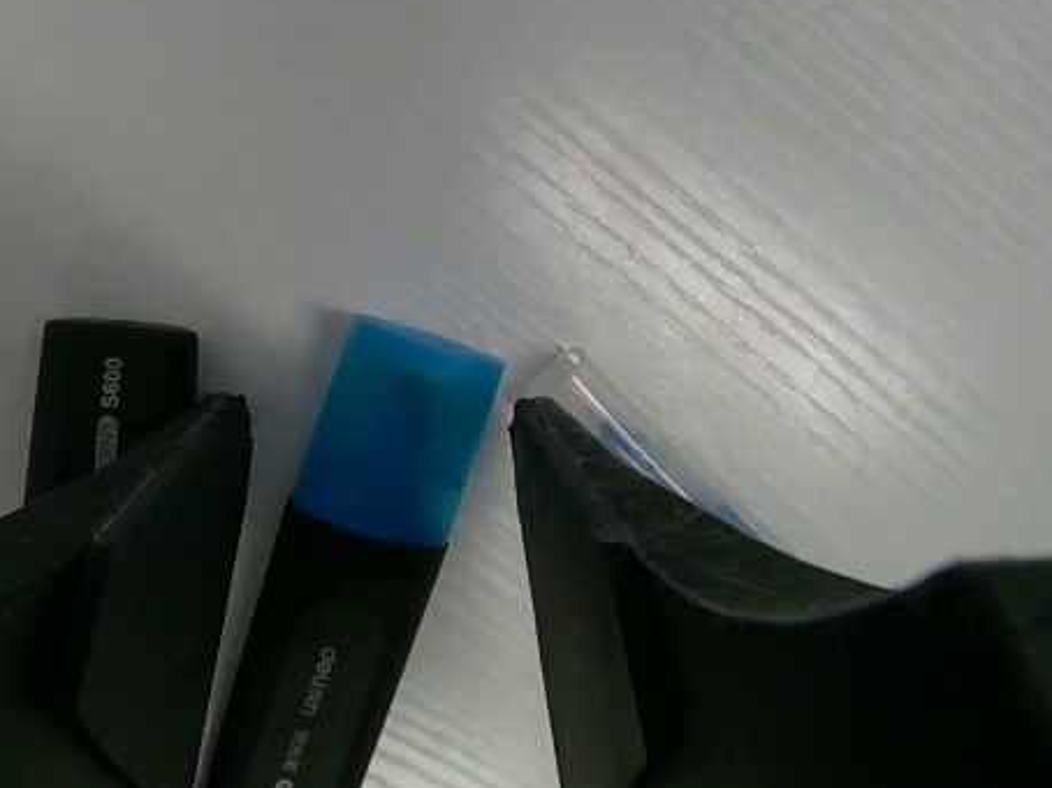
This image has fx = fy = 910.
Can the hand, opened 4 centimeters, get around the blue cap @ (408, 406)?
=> Yes.
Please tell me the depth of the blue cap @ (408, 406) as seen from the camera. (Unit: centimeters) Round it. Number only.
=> 14
